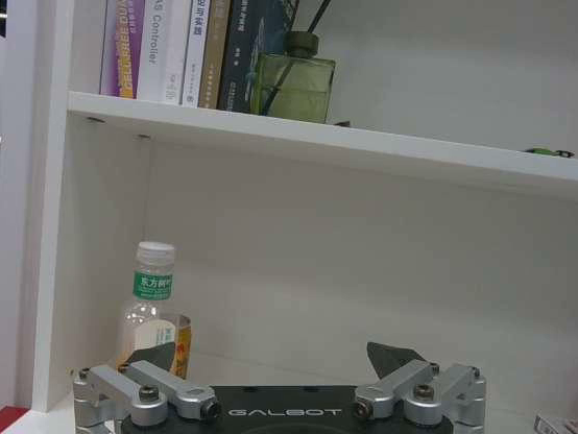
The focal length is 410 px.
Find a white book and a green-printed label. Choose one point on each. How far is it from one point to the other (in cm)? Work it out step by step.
White book: at (192, 72), depth ~ 43.0 cm
Green-printed label: at (152, 287), depth ~ 43.6 cm
Gap in the image plane ~ 23.0 cm
Depth gap = 43.6 - 43.0 = 0.6 cm
Distance = sqrt(gap in the image plane**2 + depth gap**2) = sqrt(23.0**2 + 0.6**2) = 23.0 cm
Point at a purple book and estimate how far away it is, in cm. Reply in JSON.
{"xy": [122, 37], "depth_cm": 44.0}
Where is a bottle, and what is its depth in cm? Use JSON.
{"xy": [292, 89], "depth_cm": 47.9}
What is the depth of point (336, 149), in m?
0.398
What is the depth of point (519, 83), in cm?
55.9
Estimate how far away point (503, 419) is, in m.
0.603
